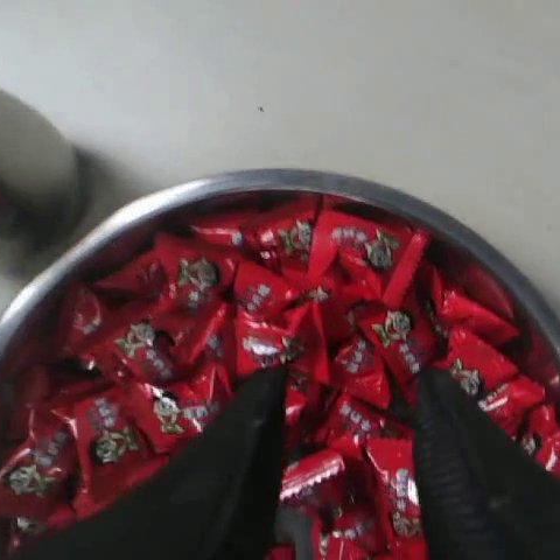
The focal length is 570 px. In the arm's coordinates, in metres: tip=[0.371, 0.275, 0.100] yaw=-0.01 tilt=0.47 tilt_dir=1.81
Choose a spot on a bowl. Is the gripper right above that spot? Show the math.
Bowl: at (546, 355)
Where the gripper would land: (378, 365)
Error right in the image ≈ 0.060 m
Error up in the image ≈ 0.007 m
Image right, in the arm's axes = (cos(yaw), sin(yaw)) = (cos(-0.01), sin(-0.01)) = (1.000, -0.010)
Image up, in the arm's axes = (-sin(yaw), cos(yaw)) = (0.010, 1.000)
Move = error right * image right + error up * image up = 0.060 * (1.000, -0.010) + 0.007 * (0.010, 1.000) = (0.060, 0.006) m
New position = tip + move = (0.371, 0.275) + (0.060, 0.006) = (0.431, 0.281) m
Distance to move = sqrt(0.060^2 + 0.006^2) = 0.060 m
Lined up (within 0.02 m)? 0.060 >= 0.02, so no
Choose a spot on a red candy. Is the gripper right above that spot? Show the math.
Red candy: at (474, 362)
Where the gripper would land: (378, 365)
Error right in the image ≈ 0.036 m
Error up in the image ≈ 0.002 m
Image right, in the arm's axes = (cos(yaw), sin(yaw)) = (cos(-0.01), sin(-0.01)) = (1.000, -0.010)
Image up, in the arm's axes = (-sin(yaw), cos(yaw)) = (0.010, 1.000)
Move = error right * image right + error up * image up = 0.036 * (1.000, -0.010) + 0.002 * (0.010, 1.000) = (0.036, 0.002) m
New position = tip + move = (0.371, 0.275) + (0.036, 0.002) = (0.407, 0.277) m
Distance to move = sqrt(0.036^2 + 0.002^2) = 0.036 m
Lined up (within 0.02 m)? 0.036 >= 0.02, so no
